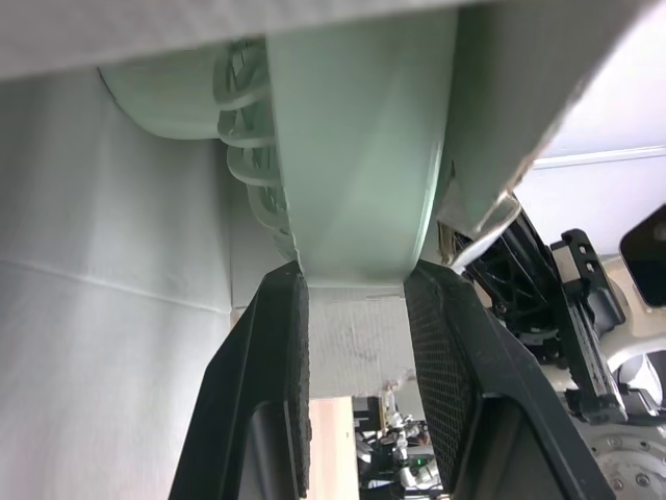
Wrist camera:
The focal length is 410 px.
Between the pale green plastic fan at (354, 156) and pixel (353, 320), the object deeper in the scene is pixel (353, 320).
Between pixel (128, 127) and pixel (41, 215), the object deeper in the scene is pixel (128, 127).
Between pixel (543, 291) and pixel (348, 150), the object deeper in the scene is pixel (543, 291).
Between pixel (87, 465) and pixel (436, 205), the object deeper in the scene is pixel (87, 465).
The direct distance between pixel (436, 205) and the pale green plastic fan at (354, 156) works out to 21mm.
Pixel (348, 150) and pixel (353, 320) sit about 120mm from each other.
